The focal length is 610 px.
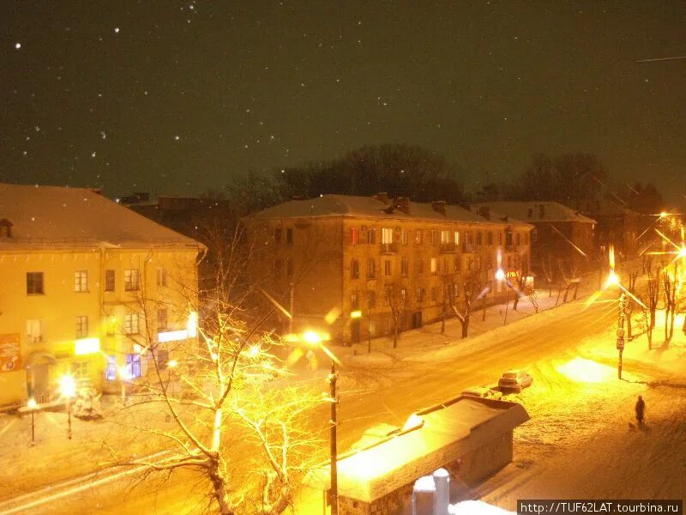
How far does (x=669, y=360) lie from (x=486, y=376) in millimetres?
10866

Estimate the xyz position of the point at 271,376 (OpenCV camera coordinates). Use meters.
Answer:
(-1.78, 2.96, 15.20)

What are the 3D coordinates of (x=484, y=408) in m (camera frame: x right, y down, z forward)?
(4.57, 4.87, 19.61)

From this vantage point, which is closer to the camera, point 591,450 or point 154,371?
point 591,450

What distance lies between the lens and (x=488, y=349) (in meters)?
40.4

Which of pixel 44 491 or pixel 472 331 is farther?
pixel 472 331

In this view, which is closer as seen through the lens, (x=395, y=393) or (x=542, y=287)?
(x=395, y=393)

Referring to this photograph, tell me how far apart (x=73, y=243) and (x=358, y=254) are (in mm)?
19815

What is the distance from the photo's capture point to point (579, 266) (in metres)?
71.7

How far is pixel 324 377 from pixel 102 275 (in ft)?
40.7

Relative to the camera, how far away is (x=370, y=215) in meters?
42.9

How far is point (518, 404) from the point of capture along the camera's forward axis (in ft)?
66.2

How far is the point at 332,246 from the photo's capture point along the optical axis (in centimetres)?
4184

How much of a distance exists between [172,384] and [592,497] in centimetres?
2006

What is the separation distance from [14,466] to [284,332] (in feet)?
85.5

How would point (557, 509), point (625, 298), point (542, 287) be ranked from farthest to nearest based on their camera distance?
1. point (542, 287)
2. point (625, 298)
3. point (557, 509)

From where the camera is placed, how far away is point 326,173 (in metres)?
79.4

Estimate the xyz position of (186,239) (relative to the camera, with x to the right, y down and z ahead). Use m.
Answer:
(-8.58, -1.01, 33.41)

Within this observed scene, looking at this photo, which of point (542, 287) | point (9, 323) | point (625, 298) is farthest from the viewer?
point (542, 287)

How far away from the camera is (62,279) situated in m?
27.7

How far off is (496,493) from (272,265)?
1177 inches

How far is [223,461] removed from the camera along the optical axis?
1252 cm

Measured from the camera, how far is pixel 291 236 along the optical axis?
146 feet
